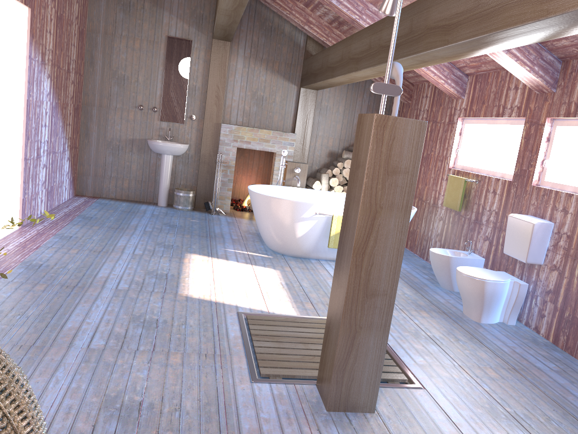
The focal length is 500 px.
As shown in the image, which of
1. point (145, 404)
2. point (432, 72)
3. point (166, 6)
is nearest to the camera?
point (145, 404)

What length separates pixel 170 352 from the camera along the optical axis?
2.90 m

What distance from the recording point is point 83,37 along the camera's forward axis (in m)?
6.78

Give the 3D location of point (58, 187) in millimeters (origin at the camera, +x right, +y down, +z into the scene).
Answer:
(-2931, -370, 6364)

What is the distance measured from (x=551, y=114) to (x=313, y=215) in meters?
2.34

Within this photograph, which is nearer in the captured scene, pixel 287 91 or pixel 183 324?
pixel 183 324

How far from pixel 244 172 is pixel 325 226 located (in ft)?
12.8

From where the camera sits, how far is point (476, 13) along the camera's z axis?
2769mm

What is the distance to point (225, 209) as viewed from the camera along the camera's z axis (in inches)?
296

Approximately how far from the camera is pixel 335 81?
595cm

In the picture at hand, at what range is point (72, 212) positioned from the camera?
6.13 metres

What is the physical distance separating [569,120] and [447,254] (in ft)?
5.58

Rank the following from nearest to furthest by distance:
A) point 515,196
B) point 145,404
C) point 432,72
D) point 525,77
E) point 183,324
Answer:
point 145,404
point 183,324
point 525,77
point 515,196
point 432,72

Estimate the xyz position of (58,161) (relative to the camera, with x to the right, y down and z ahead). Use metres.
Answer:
(-2.88, -0.70, 6.26)

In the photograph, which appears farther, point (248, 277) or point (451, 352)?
point (248, 277)

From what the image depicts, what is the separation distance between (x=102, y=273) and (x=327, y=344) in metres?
2.27

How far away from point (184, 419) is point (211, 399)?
0.21 metres

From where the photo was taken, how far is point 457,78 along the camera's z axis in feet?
18.4

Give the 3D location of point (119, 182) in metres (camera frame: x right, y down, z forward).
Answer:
(-2.50, -0.50, 7.39)

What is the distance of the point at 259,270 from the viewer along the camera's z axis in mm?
4765

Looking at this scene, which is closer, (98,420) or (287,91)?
(98,420)

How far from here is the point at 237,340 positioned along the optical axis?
10.5ft

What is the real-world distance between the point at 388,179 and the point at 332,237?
290cm
